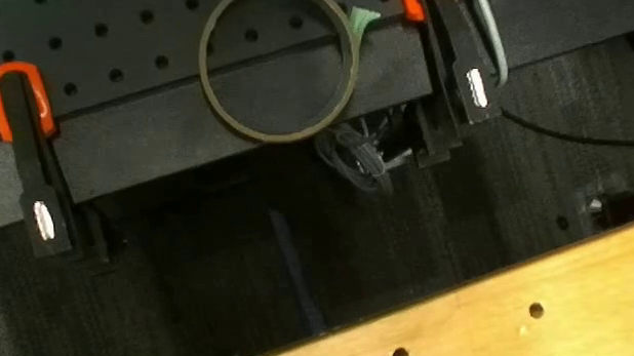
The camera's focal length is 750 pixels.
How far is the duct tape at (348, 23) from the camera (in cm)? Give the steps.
Real size ≈ 9.1 cm
Edges: (202, 33), (354, 87)
Size in pixels = √((354 - 202)² + (87 - 33)²) = 161 px
Depth = focal length · real size / size in pixels = 750 · 9.1 / 161 = 42.4 cm
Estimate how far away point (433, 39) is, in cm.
43.2
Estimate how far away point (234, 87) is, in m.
0.433
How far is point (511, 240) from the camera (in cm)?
129.8
